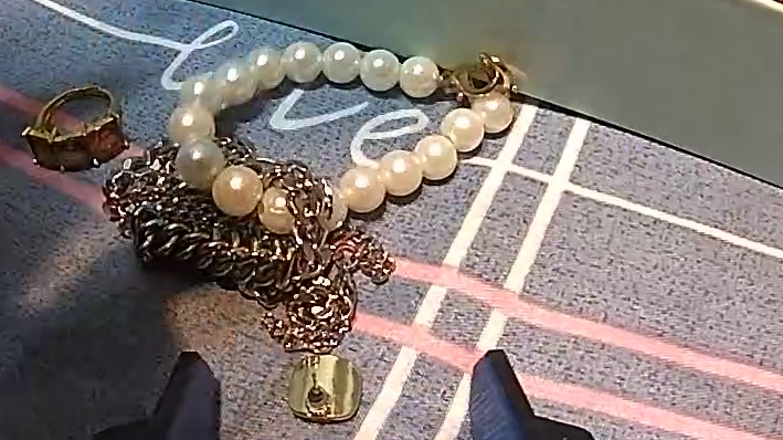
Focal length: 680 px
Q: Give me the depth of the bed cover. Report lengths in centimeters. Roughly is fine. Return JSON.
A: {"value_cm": 12}
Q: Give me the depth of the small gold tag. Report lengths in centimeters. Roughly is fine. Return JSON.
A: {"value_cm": 12}
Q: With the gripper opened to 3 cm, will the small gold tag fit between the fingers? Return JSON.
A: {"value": true}
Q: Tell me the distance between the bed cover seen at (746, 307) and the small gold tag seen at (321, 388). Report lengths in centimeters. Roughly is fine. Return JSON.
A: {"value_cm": 9}
